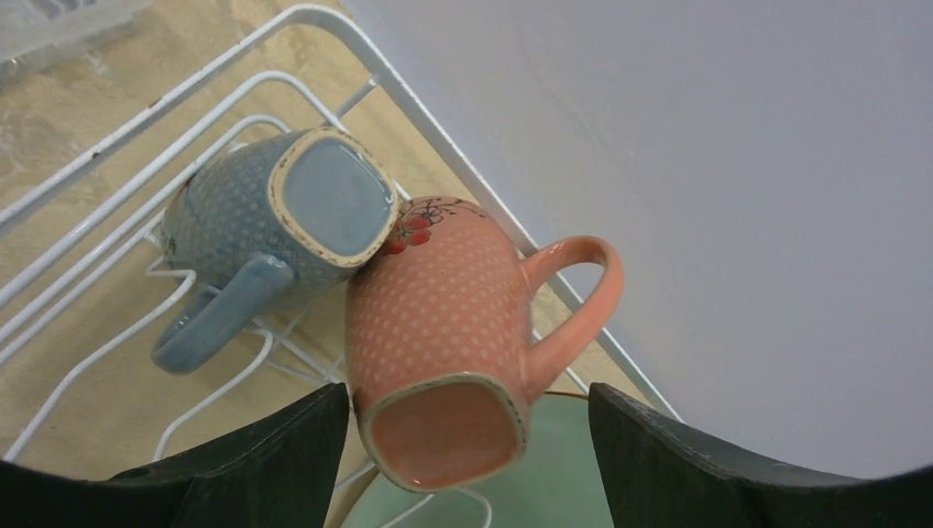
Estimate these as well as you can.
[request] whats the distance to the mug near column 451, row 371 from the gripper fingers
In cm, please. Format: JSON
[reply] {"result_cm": 1.1}
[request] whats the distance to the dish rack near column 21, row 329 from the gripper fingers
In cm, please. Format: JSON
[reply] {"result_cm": 18.1}
